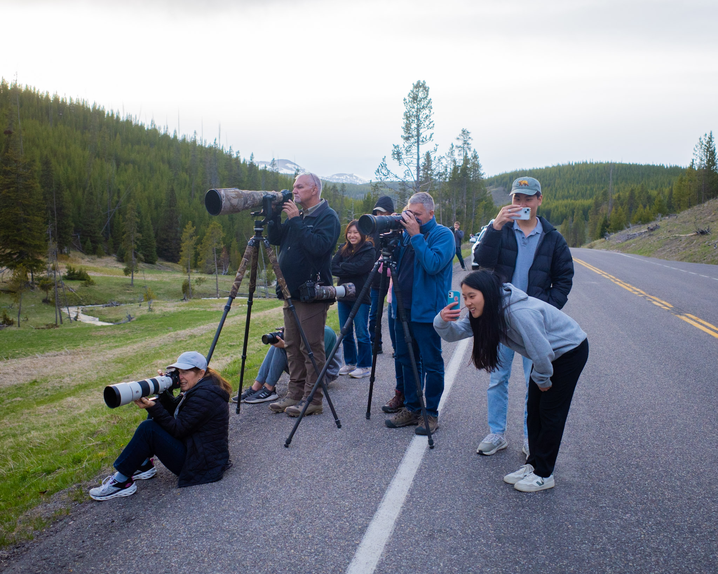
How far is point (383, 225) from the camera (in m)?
3.945
